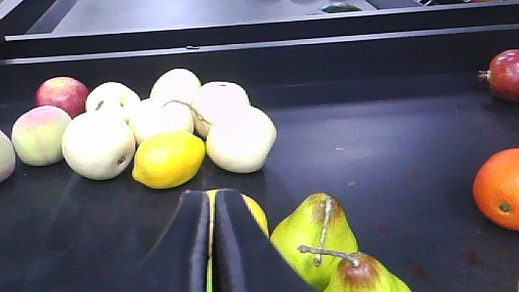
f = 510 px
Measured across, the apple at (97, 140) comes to 0.084 meters.
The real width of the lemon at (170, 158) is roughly 0.081 meters.
